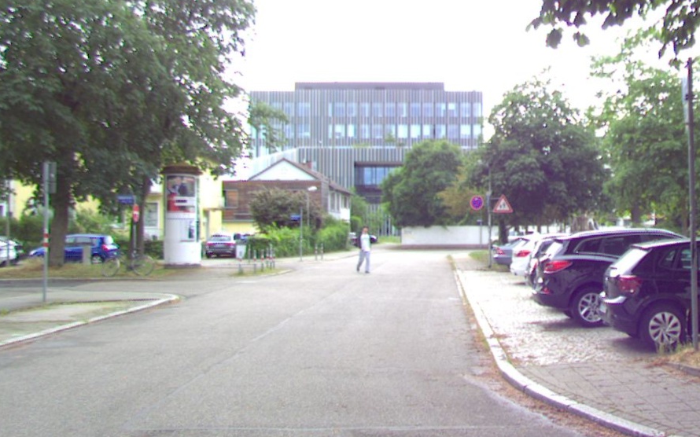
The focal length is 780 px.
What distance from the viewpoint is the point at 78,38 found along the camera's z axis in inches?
1047

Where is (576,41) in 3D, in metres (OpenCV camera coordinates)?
(2.47, -1.89, 8.28)

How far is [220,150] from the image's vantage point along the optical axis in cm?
3356

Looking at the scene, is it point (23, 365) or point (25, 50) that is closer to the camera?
point (23, 365)

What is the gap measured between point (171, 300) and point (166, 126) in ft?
56.6

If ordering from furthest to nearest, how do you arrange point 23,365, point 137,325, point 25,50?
1. point 25,50
2. point 137,325
3. point 23,365

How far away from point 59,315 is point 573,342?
10140 millimetres

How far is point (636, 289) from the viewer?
967cm

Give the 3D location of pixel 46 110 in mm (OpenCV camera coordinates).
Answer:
(-9471, -3380, 27268)

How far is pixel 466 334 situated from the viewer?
12.9 meters

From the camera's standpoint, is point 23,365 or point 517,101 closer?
point 23,365

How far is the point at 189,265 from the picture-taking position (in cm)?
3321

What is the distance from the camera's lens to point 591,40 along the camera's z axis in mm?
8242

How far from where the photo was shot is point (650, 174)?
24844 millimetres

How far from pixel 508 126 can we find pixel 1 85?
19.2m

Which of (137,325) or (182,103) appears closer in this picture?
(137,325)

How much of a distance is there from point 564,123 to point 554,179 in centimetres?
241

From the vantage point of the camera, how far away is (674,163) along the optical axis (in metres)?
24.3

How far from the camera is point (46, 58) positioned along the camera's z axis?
89.3 ft

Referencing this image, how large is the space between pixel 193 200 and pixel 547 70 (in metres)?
16.3

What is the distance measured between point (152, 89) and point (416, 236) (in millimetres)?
45704

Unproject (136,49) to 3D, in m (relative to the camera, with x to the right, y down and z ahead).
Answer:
(-6.86, -5.46, 27.63)

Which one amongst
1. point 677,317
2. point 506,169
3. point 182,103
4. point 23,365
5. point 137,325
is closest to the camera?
point 677,317
